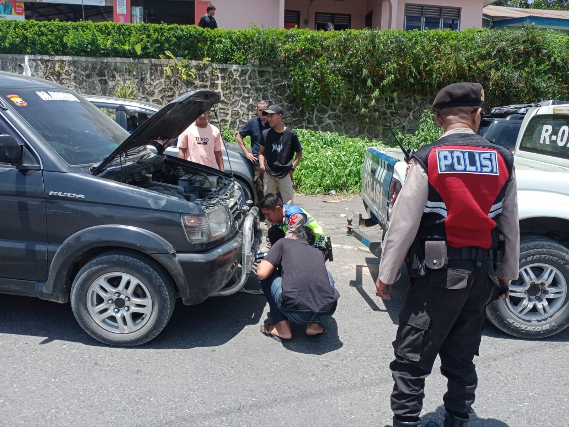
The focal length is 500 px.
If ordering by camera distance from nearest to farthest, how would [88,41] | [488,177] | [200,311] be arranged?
1. [488,177]
2. [200,311]
3. [88,41]

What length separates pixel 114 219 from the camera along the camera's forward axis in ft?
12.2

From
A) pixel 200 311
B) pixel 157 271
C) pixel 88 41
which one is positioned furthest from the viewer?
pixel 88 41

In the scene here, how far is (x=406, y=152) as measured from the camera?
4.20 metres

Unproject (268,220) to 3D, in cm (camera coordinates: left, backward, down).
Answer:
(15, -480, 7)

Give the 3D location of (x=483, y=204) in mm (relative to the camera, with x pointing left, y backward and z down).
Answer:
(-1034, -2578, -49)

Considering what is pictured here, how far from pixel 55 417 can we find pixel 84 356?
2.47 feet

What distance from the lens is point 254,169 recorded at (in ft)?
24.6

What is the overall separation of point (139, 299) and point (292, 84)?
9613mm

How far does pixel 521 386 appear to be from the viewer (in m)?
3.54

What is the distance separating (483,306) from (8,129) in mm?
3631

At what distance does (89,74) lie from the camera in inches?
479

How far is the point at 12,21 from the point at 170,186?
10221 millimetres

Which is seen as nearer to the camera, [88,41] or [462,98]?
[462,98]

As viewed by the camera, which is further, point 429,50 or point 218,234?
point 429,50

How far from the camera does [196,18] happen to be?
50.4ft

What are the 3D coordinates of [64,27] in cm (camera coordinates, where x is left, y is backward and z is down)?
(529, -1194, -448)

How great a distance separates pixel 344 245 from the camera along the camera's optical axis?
668 cm

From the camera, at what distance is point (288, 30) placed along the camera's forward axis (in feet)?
40.1

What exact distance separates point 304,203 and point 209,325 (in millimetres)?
4833

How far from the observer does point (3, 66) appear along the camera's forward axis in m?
12.2

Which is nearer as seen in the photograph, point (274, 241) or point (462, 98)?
point (462, 98)

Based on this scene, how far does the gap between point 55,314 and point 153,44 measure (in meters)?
9.26
